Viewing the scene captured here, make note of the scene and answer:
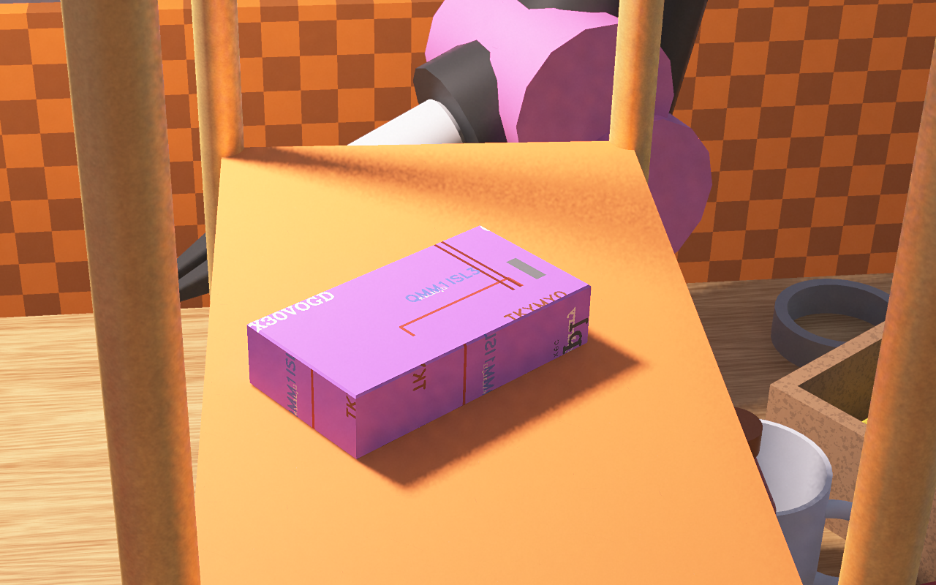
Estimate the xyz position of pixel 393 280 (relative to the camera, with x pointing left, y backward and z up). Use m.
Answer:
(0.029, -0.650, 0.005)

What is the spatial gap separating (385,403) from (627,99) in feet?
0.87

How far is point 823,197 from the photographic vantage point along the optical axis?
4.611ft

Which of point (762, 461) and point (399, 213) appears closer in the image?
point (399, 213)

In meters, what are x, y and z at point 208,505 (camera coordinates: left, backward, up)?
(0.088, -0.573, -0.072)

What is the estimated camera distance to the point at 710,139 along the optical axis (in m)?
1.36

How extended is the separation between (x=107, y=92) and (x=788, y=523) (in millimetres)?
597

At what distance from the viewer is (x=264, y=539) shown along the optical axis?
1.832 ft

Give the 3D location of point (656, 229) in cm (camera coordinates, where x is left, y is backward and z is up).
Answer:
(-8.3, -74.7, 2.8)

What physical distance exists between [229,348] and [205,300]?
72.9cm

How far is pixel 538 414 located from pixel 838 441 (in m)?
0.41

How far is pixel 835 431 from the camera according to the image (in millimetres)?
981

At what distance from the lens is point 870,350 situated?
105.2cm

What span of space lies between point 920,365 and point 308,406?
0.828 ft

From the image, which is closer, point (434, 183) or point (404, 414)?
point (404, 414)

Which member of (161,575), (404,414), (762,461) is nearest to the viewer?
(161,575)

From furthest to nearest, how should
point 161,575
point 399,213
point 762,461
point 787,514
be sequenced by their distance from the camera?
point 762,461, point 787,514, point 399,213, point 161,575

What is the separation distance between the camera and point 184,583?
1.447 ft

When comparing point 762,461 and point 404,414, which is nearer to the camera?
point 404,414

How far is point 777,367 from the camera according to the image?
1161 mm

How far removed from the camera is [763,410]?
3.663ft

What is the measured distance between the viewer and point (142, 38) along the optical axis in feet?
1.19

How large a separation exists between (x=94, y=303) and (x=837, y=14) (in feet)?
3.35
